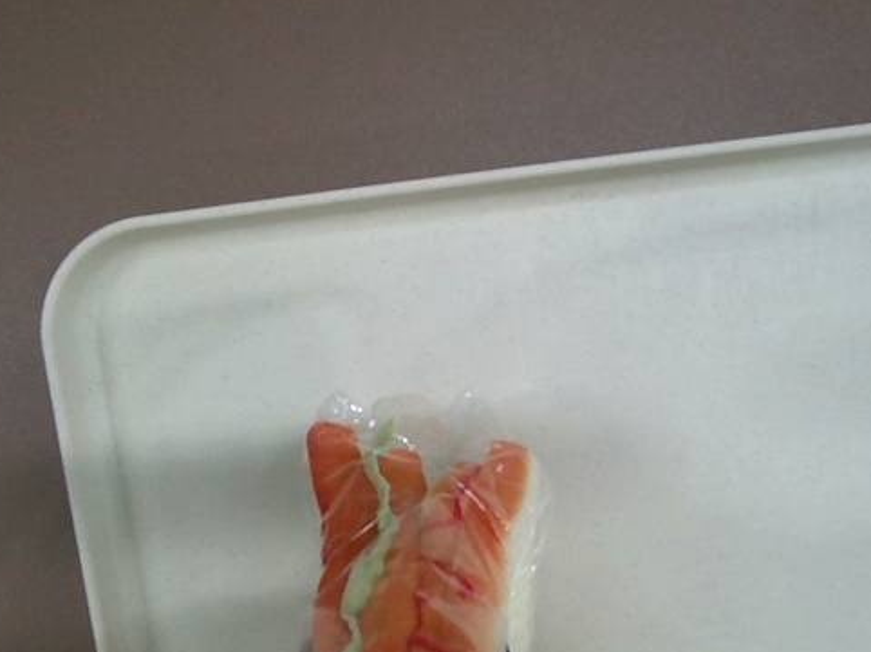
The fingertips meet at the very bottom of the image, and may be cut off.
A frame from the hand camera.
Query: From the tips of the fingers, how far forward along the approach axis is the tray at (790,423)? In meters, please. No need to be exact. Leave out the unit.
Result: 0.06
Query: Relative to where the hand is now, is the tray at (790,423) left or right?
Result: right
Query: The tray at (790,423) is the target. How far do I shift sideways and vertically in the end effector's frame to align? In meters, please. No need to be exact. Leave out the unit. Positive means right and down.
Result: [0.11, -0.04]
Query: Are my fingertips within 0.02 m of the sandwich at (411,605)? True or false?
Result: false
